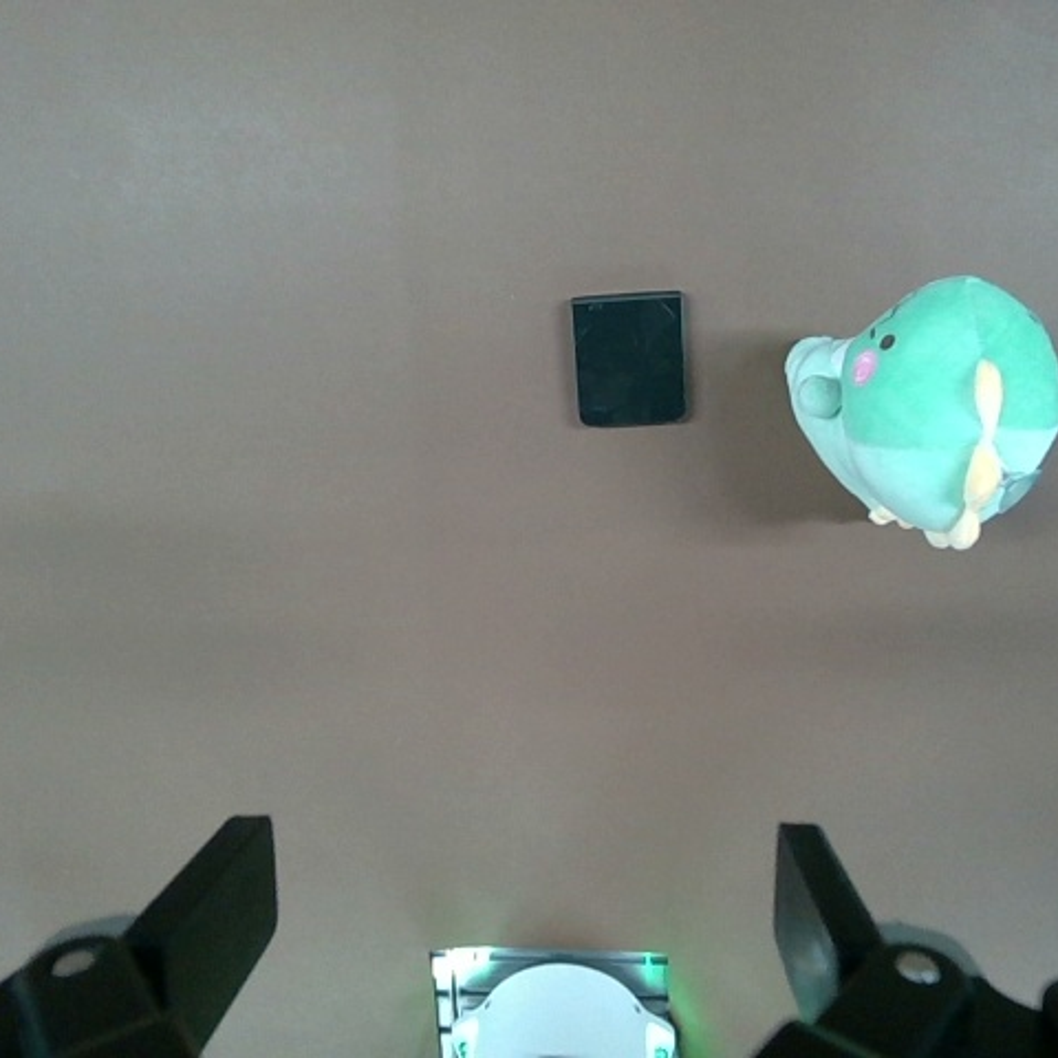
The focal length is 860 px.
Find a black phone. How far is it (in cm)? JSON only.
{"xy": [631, 336], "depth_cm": 55.5}
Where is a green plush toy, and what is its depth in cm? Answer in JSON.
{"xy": [933, 413], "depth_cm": 39.7}
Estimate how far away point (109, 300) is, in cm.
57.3
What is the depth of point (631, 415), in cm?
57.1
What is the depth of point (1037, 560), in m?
0.594
